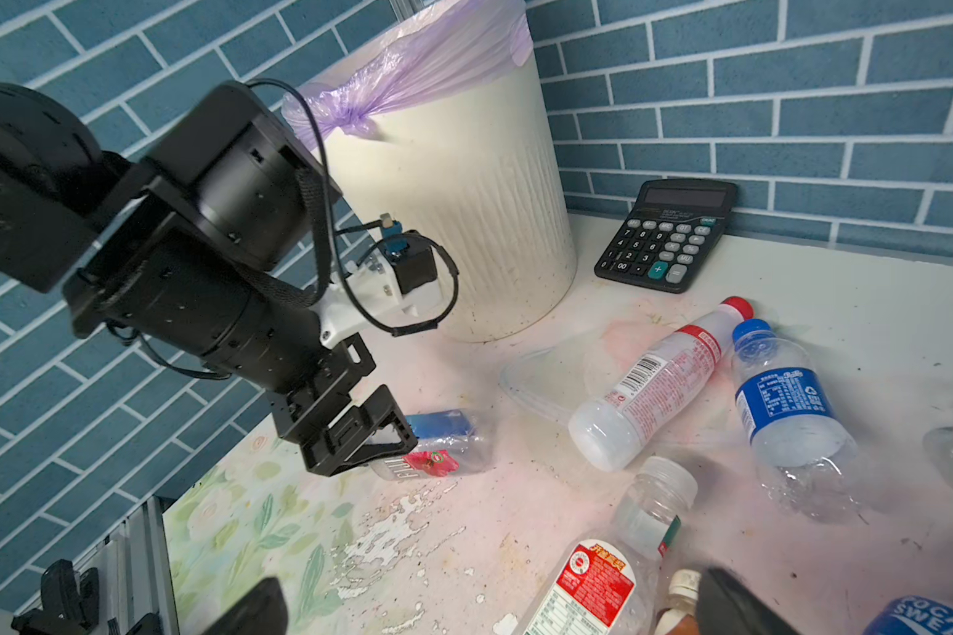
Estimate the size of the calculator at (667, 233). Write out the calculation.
Physical size ≈ 15.4 cm
Opposite edges: (637, 285), (699, 179)
Size in pixels = √((699 - 637)² + (285 - 179)²) = 123 px
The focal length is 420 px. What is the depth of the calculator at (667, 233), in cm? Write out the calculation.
Distance = focal length × physical size / size in pixels = 420 × 15.4 / 123 = 52.6 cm
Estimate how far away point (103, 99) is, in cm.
46.8
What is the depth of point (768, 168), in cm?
45.1
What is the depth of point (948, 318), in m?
0.339
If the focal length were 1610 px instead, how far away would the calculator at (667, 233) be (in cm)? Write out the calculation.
Distance = focal length × physical size / size in pixels = 1610 × 15.4 / 123 = 201.6 cm
